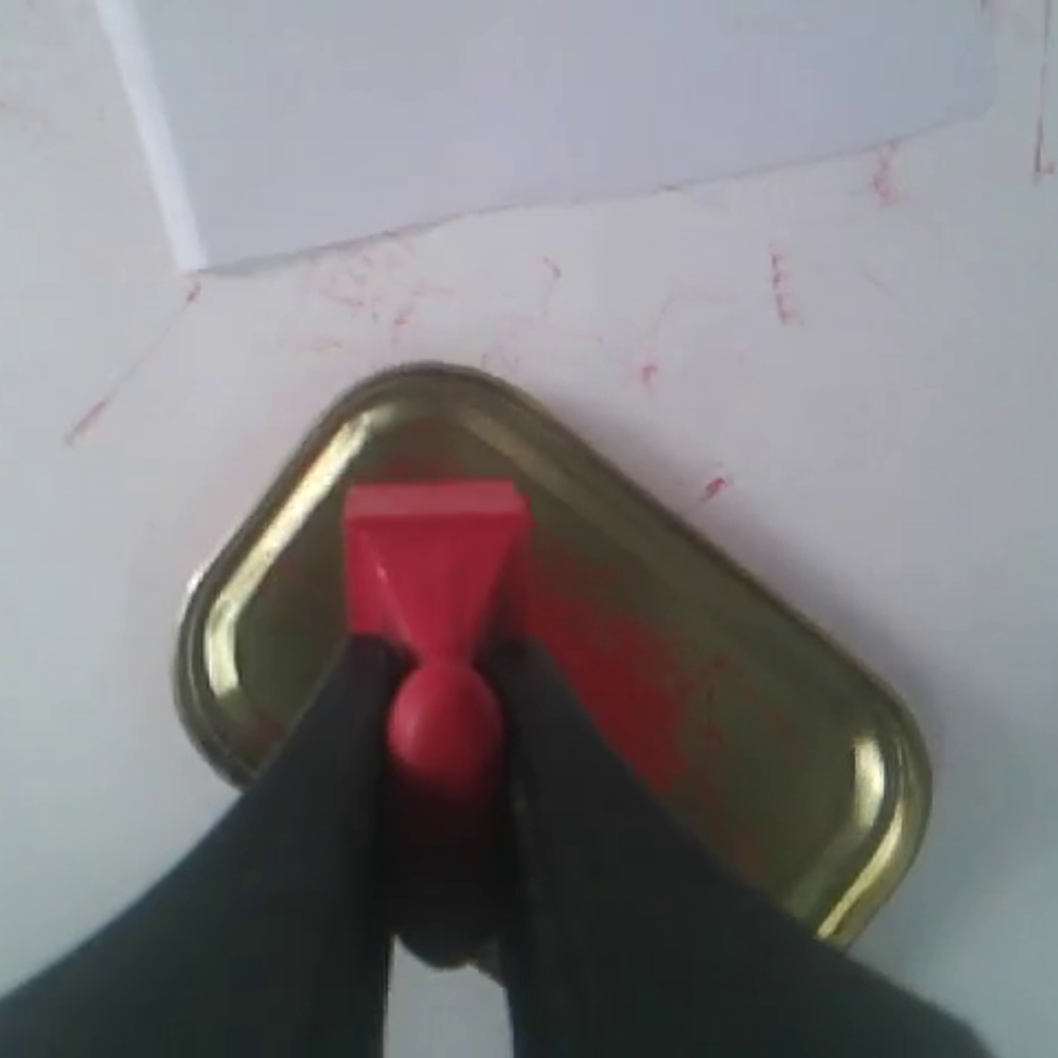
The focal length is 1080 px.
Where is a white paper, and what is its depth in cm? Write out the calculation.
Position in the image: (303, 122)
Edges: (142, 134), (909, 134)
Apparent size = 909 - 142 = 767 px
True size ≈ 13.9 cm
Distance from the camera = focal length · true size / apparent size = 1080 · 13.9 / 767 = 19.6 cm
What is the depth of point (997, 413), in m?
0.20
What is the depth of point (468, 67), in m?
0.20
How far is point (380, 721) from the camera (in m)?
0.10
